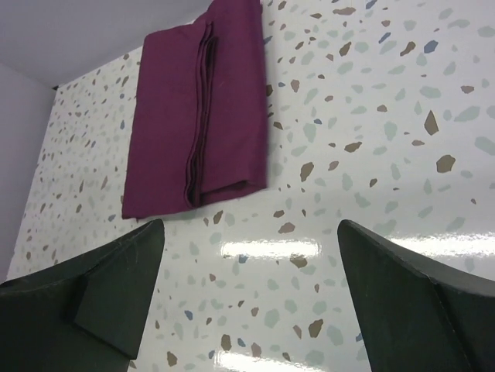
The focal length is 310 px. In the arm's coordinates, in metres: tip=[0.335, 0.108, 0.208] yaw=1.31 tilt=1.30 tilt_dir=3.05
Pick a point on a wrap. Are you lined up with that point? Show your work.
Wrap: at (197, 116)
Going straight down, the gripper lands at: (352, 270)
Error right in the image ~ -0.179 m
Error up in the image ~ 0.218 m
Image right, in the arm's axes = (cos(yaw), sin(yaw)) = (cos(1.31), sin(1.31)) = (0.258, 0.966)
Image up, in the arm's axes = (-sin(yaw), cos(yaw)) = (-0.966, 0.258)
Move = error right * image right + error up * image up = -0.179 * (0.258, 0.966) + 0.218 * (-0.966, 0.258) = (-0.257, -0.117) m
Goal = tip + move = (0.335, 0.108) + (-0.257, -0.117) = (0.078, -0.009) m
Length of the move = sqrt((-0.257)**2 + (-0.117)**2) = 0.282 m
Lined up (within 0.02 m)? 0.282 >= 0.02, so no
